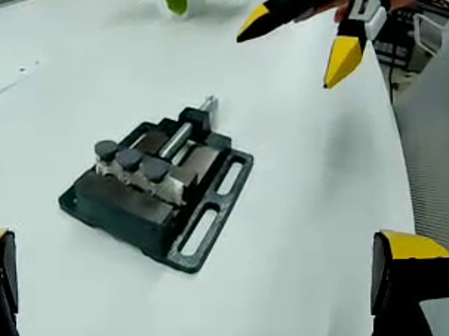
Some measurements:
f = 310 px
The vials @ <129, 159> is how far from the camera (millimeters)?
226 millimeters
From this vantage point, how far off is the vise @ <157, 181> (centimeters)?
23.0 centimeters
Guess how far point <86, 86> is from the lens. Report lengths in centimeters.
42.4 centimeters
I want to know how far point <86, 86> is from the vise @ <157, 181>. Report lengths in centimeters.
28.0 centimeters
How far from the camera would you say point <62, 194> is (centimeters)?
25.8 centimeters
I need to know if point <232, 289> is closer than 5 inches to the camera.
Nope
